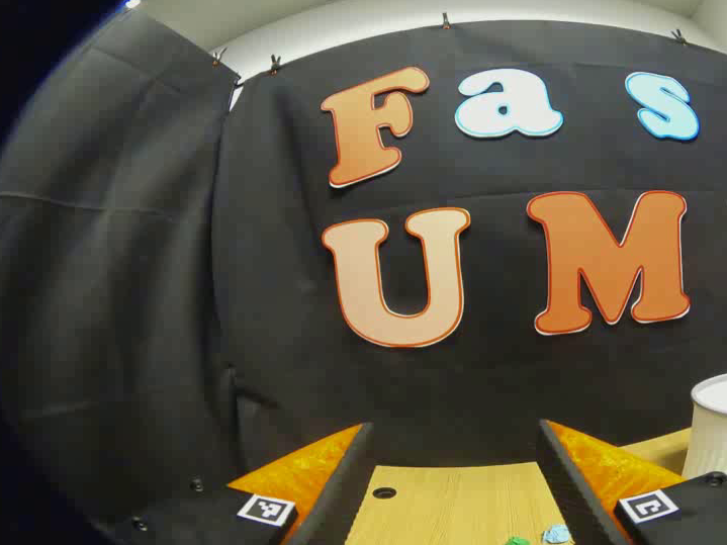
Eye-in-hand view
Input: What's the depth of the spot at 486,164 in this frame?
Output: 25.2 inches.
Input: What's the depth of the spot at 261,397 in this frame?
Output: 27.5 inches.
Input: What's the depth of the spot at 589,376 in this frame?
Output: 21.6 inches.
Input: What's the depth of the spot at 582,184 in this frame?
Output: 22.7 inches.
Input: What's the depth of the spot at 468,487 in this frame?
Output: 21.2 inches.
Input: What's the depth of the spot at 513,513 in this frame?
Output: 16.0 inches.
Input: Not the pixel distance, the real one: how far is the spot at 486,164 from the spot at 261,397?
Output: 31.5 inches.
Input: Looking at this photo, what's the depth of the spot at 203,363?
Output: 25.2 inches.
